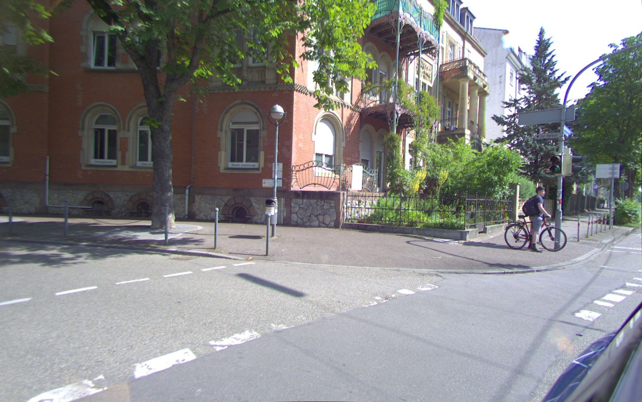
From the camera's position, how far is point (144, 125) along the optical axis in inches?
395

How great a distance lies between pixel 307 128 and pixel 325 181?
90.7 inches

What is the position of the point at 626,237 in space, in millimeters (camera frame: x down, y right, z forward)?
(1721, 13826, 14822)

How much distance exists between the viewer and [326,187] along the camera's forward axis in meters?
14.4

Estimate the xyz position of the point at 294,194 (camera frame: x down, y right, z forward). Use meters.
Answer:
(-0.11, -0.87, 12.76)

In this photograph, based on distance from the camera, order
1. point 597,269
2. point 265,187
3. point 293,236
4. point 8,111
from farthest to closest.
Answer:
point 8,111 → point 265,187 → point 293,236 → point 597,269

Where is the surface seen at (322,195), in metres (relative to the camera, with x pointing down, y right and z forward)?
(-0.07, 0.20, 12.37)

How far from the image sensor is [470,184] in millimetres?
15662

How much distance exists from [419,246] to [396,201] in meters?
3.64

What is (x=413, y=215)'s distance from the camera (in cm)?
1188

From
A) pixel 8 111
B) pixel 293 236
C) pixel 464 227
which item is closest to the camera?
pixel 293 236

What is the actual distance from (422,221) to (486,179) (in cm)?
494

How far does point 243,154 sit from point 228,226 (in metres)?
3.35

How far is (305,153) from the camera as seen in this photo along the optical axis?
43.7ft

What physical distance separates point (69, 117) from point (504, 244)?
57.6 ft

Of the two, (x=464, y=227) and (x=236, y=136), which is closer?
(x=464, y=227)

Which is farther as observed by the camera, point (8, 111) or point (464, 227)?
point (8, 111)

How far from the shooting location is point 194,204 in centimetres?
1374

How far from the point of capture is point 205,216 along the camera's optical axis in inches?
536

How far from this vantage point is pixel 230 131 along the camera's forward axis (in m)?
13.9

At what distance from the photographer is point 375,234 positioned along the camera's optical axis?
10897 millimetres

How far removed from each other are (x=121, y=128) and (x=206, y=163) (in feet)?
13.8

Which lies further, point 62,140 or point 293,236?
point 62,140
